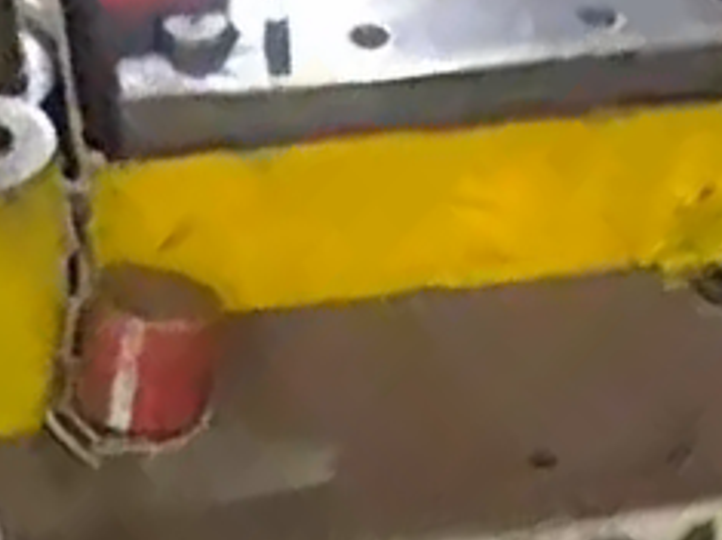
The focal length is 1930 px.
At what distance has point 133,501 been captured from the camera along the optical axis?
21.87 inches

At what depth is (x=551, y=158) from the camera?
0.580 m

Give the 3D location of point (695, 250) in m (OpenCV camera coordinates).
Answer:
(0.109, -0.007, 0.631)

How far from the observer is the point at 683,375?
0.589 m

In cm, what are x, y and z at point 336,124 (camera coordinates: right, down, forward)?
(-0.7, -4.3, 56.4)

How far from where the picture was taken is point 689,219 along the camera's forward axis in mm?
620

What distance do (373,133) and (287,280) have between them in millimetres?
56

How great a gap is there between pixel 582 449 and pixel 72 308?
155mm

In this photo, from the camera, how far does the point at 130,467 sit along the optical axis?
551 millimetres

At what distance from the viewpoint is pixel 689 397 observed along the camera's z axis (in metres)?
0.579

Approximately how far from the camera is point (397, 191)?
0.579 m

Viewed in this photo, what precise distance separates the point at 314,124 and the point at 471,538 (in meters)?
0.127

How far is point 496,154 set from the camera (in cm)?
57.4

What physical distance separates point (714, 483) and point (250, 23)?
0.626 ft

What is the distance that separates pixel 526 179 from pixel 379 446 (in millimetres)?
92

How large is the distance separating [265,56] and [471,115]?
0.206 ft

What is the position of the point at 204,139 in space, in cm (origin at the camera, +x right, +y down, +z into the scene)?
(-4.6, -3.8, 56.1)

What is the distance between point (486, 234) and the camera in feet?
1.948
